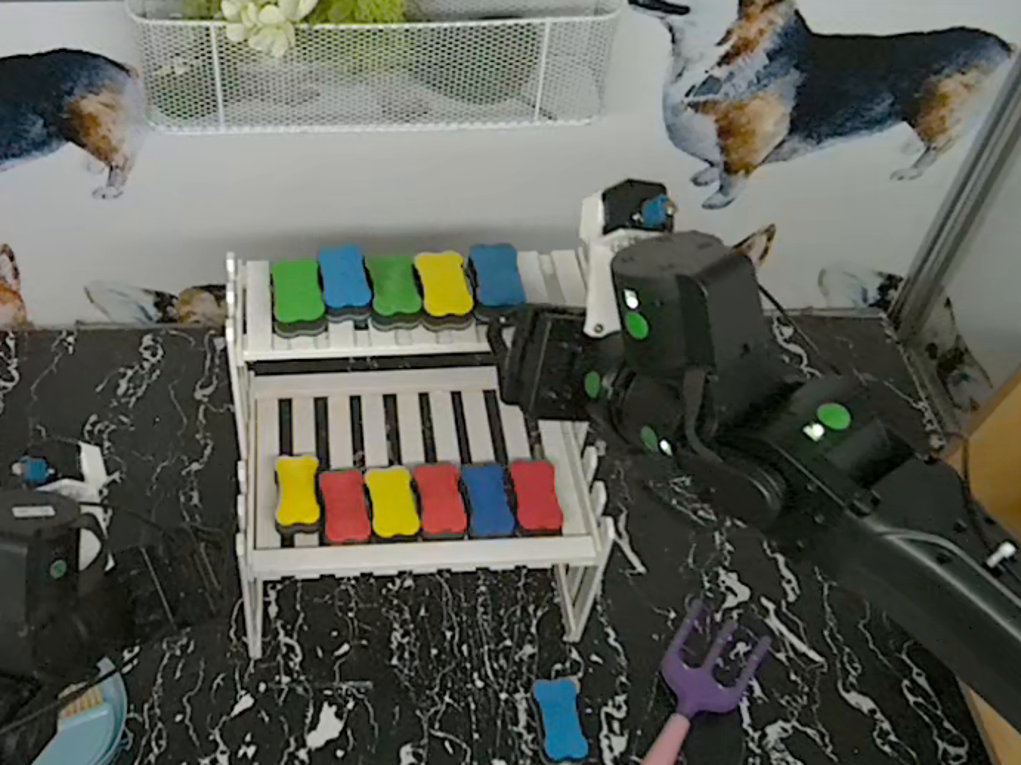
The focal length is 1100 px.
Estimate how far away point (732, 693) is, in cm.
96.1
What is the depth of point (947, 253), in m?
1.18
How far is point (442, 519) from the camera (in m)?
0.89
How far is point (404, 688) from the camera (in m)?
0.96
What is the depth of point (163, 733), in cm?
93.5
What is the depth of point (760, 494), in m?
0.52
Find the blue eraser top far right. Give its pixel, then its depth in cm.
(563, 737), 92.0 cm
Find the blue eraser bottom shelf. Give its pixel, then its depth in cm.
(489, 513), 89.6 cm
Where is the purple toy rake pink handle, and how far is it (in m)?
(717, 681), 0.959 m
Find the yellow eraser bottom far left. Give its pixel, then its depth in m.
(296, 476), 0.923 m
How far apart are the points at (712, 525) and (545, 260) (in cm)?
34.3
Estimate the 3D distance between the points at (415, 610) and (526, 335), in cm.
40.9
